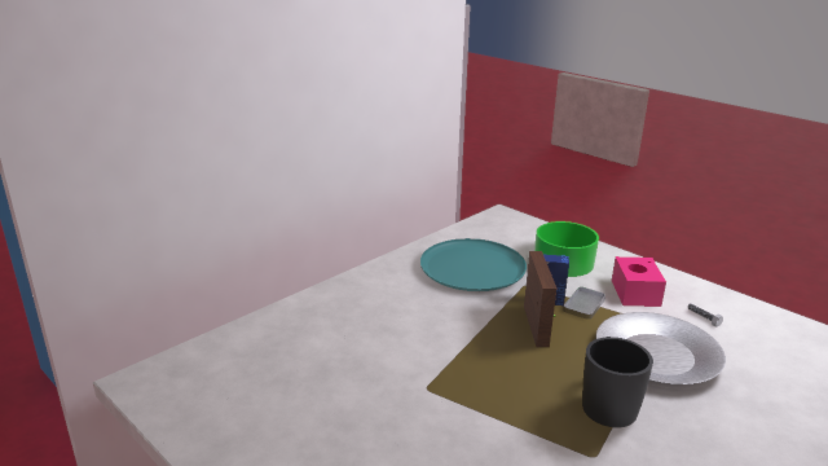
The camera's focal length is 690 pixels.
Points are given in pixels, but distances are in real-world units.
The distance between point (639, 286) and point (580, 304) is 4 inches.
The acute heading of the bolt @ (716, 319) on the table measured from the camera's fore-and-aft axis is 35 degrees.
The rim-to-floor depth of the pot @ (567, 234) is 2 inches.
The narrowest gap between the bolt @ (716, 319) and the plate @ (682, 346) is 2 inches.
